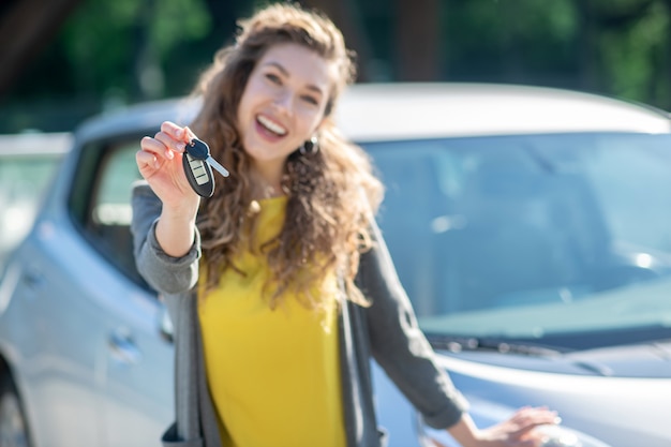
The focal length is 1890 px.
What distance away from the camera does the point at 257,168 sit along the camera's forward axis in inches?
148

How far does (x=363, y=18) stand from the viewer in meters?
62.9

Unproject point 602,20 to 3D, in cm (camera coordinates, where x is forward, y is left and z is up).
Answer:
(5149, -727, 551)

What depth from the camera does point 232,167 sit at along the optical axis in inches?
145

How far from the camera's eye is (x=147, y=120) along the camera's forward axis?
6316 mm

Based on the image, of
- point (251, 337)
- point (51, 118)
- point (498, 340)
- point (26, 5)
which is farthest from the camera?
point (51, 118)

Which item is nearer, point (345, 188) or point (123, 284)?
point (345, 188)

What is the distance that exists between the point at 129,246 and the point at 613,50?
175 feet

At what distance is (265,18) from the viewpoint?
3897 millimetres

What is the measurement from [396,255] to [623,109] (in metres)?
1.09

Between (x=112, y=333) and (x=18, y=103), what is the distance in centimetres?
5536

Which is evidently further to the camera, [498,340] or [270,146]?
[498,340]

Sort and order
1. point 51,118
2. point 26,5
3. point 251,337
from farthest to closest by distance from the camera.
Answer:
1. point 51,118
2. point 26,5
3. point 251,337

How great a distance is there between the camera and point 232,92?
12.5 feet

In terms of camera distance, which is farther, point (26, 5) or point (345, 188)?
point (26, 5)

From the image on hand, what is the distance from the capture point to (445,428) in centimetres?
376

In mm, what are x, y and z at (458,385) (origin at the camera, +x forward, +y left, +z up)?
(4121, -267, -352)

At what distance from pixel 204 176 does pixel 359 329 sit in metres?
0.81

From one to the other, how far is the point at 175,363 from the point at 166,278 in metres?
0.37

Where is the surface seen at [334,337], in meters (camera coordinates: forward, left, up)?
(3.64, 0.00, -0.22)

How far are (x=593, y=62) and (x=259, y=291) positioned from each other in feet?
135

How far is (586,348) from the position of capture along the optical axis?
4.53 meters

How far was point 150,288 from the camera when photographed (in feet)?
18.1
